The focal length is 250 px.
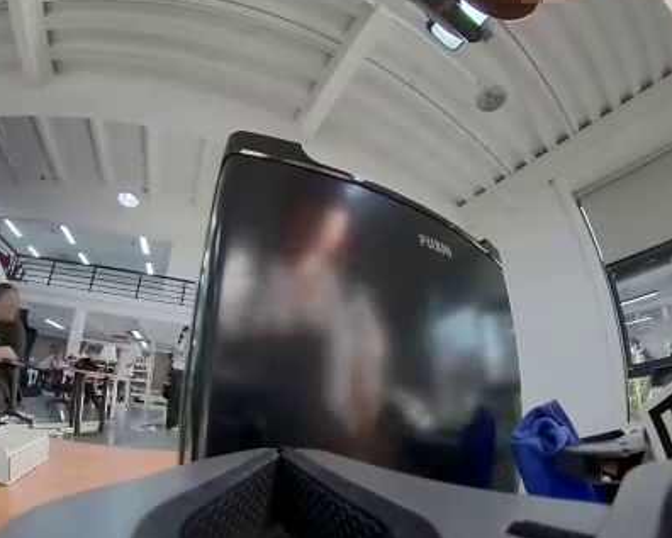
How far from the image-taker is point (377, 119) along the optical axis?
196.9cm

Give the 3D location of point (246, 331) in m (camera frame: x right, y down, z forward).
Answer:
(-0.052, 0.036, 0.141)

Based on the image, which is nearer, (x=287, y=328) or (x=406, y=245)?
(x=287, y=328)

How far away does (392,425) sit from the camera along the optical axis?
0.15 m

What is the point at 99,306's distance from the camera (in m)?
3.99

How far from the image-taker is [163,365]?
393.0cm

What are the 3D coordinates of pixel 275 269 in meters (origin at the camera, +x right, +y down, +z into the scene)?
(-0.039, -0.001, 0.168)

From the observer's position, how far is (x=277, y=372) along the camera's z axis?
0.14 metres

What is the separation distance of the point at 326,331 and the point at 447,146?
2.52m

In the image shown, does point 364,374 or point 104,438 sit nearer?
point 364,374

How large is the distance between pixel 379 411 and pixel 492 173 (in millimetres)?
2926

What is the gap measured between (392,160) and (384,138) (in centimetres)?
26.3

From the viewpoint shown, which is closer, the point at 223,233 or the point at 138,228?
the point at 223,233

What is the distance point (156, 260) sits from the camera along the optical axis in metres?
5.14

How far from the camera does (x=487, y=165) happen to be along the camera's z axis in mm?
2346

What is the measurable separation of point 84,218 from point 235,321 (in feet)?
23.27

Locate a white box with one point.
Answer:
(5,453)

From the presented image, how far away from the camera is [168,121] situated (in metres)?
1.39
